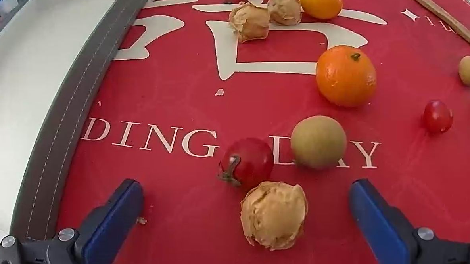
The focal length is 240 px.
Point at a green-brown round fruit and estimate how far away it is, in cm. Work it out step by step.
Pixel: (317, 142)
Opposite edges: (318, 115), (318, 169)
Apparent span = 169 - 115 = 54 px
True span ≈ 2.5 cm
Depth = focal length * true span / apparent span = 240 * 2.5 / 54 = 11.1 cm
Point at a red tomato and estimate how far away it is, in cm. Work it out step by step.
Pixel: (247, 162)
Opposite edges: (226, 174), (271, 149)
Apparent span = sqrt((271 - 226)^2 + (174 - 149)^2) = 51 px
True span ≈ 2.3 cm
Depth = focal length * true span / apparent span = 240 * 2.3 / 51 = 10.8 cm
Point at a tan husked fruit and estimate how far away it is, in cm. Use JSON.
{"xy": [274, 215], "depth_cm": 8.6}
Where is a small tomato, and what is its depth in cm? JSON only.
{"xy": [438, 117], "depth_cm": 11.9}
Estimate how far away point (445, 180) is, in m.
0.110
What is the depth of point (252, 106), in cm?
14.2
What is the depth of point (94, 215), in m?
0.074
